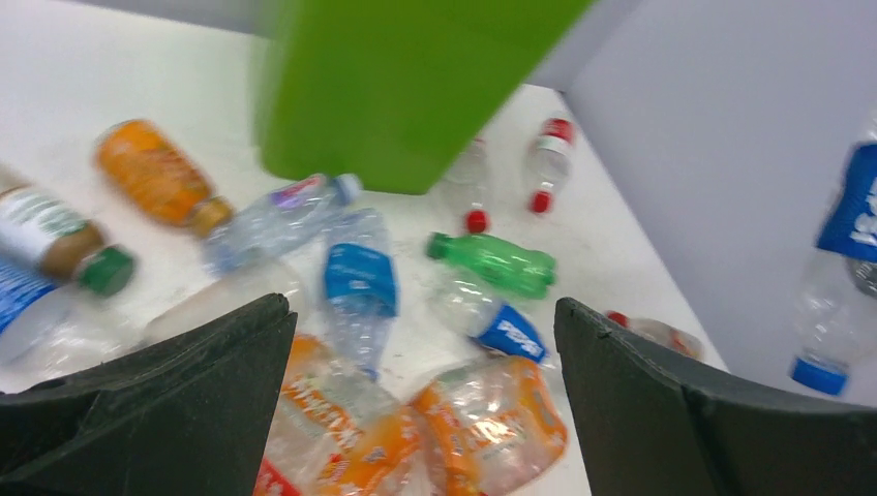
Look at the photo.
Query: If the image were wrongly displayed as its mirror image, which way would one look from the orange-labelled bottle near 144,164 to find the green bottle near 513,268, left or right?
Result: Left
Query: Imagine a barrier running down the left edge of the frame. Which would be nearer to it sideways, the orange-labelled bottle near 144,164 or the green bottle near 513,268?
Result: The orange-labelled bottle
